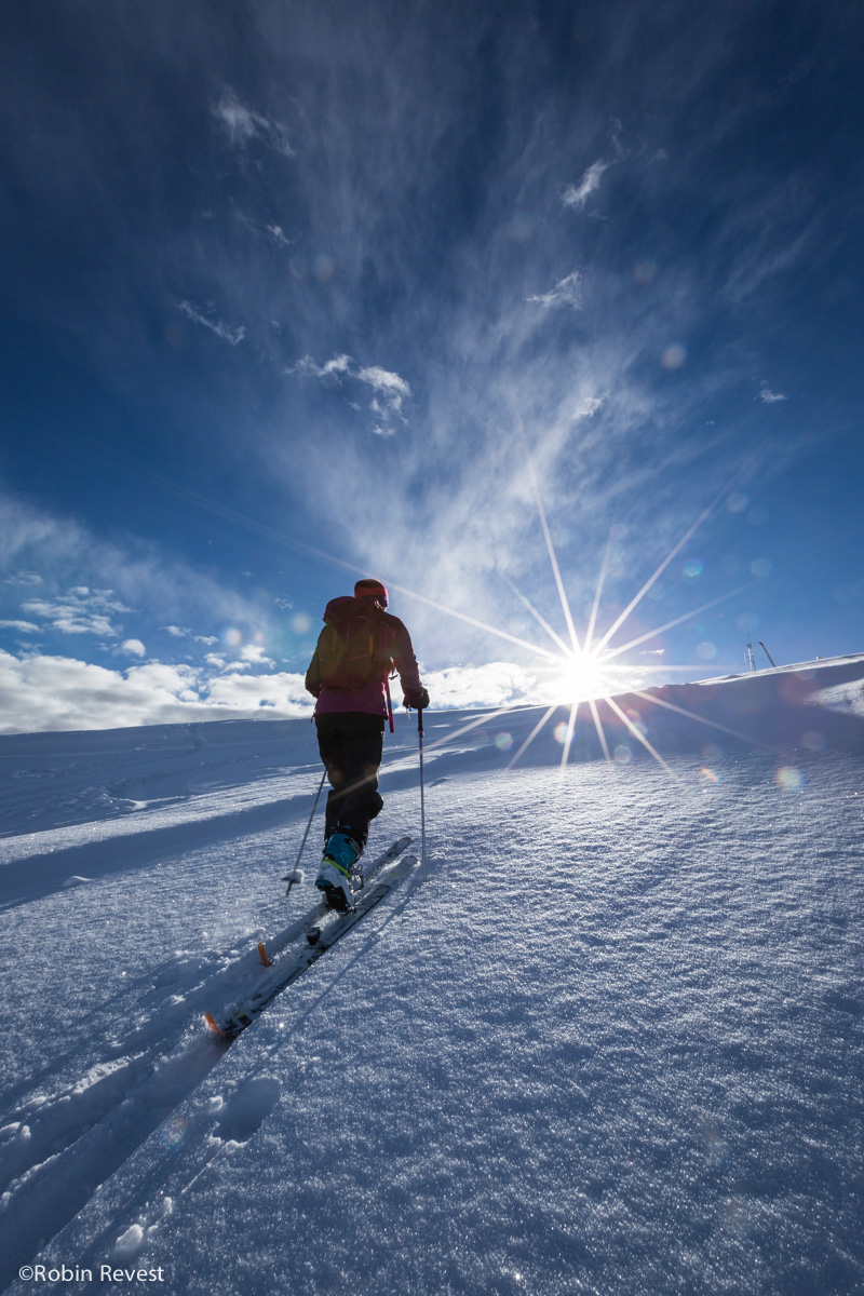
Measure longest side of the skier. [metres] Reply in plain English.
About 1.94 metres.
Measure longest side of the ski boot at (338, 871). [metres] Reply in plain English.
About 0.36 metres.
hey which is further back, the ski boot at (338, 871) or the ski pole at (421, 792)
Reply in plain English.
The ski pole lies farther out.
